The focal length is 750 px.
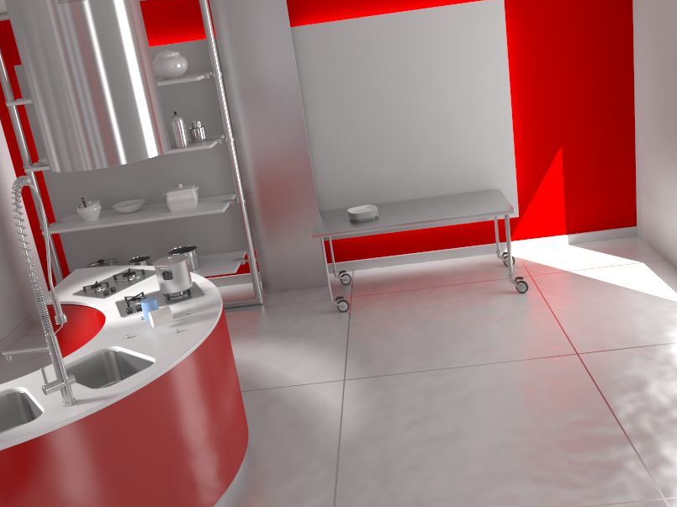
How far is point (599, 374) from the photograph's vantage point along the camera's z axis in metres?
4.41

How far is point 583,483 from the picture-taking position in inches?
136

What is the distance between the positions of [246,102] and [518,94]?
2309mm

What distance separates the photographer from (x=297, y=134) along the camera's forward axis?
6199mm

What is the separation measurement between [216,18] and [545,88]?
2.80 metres

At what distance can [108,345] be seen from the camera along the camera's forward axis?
3.61m

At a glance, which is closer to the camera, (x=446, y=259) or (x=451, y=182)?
(x=451, y=182)

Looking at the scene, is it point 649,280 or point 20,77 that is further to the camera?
point 20,77

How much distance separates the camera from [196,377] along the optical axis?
3457 mm

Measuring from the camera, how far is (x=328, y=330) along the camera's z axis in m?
5.66

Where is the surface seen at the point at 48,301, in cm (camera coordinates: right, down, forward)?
(-169, 28, 441)

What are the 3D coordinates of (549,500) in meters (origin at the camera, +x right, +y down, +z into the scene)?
(0.97, 1.13, 3.38)

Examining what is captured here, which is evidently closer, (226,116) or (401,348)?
(401,348)

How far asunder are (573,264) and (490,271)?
69 cm

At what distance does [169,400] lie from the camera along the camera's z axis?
3.28m

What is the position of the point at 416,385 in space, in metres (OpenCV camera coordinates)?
(0.49, 0.82, 4.61)

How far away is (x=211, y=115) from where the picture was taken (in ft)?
20.5

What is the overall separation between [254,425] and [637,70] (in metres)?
4.32

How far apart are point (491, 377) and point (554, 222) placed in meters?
2.59

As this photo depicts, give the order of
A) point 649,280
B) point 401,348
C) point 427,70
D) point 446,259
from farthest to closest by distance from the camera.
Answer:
1. point 446,259
2. point 427,70
3. point 649,280
4. point 401,348

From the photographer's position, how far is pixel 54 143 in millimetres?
3859

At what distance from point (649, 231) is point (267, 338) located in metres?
3.40

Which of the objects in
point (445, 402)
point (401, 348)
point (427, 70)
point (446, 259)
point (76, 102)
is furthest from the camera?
point (446, 259)
